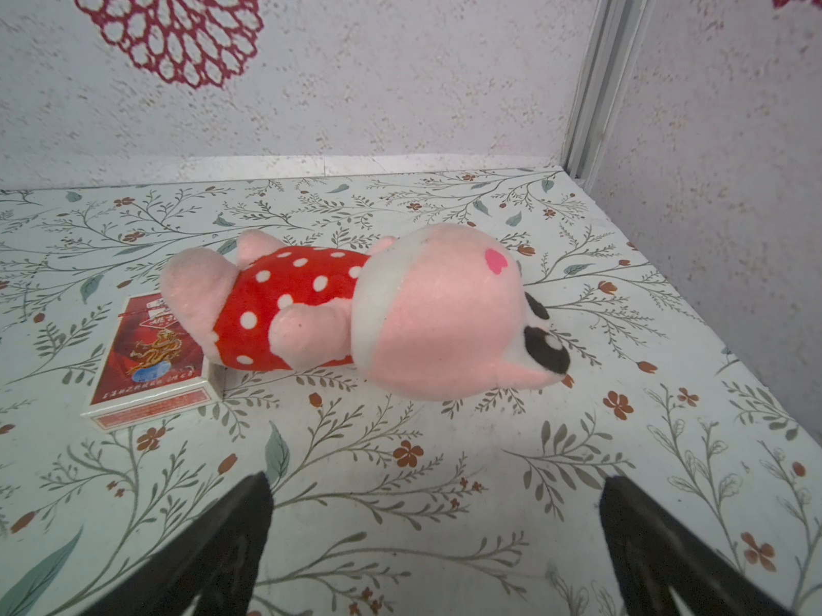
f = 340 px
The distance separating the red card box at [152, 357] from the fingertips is twenty centimetres.
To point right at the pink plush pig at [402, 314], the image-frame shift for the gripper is up.
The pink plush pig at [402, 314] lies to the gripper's left.
